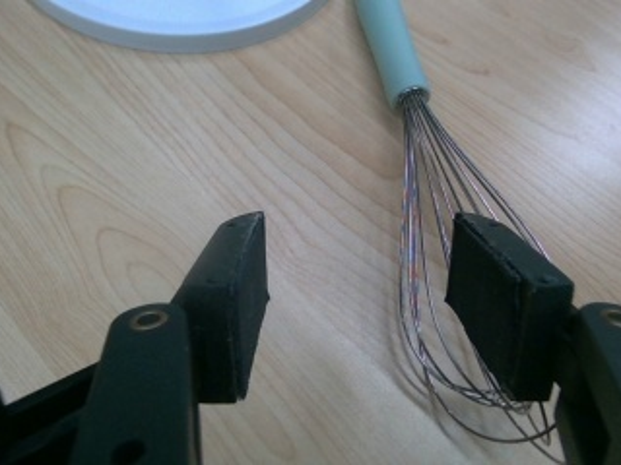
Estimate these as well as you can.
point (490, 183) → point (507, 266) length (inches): 6.2
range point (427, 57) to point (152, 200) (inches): 7.1
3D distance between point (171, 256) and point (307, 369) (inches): 3.0
